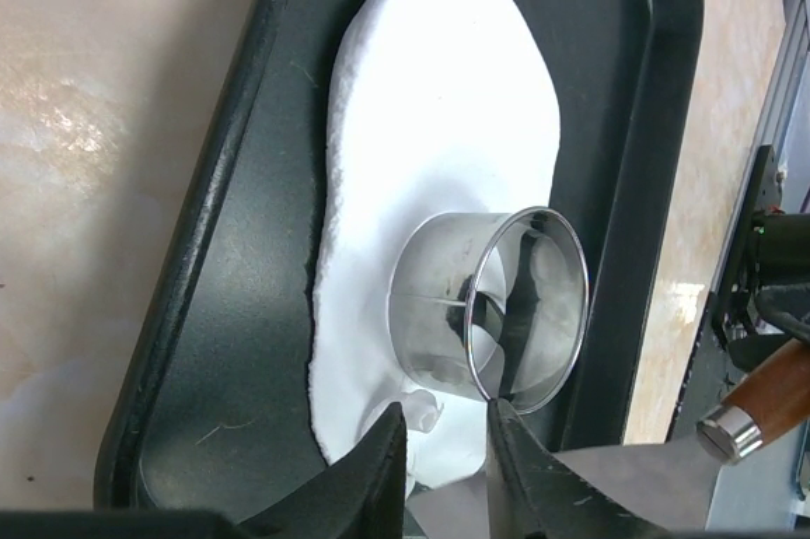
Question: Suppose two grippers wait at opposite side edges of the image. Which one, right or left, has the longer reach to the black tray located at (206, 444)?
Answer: right

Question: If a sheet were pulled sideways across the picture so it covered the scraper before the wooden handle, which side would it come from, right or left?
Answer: left

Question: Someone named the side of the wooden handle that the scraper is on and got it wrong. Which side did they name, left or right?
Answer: right

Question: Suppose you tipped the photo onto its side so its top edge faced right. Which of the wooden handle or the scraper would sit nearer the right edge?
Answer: the wooden handle

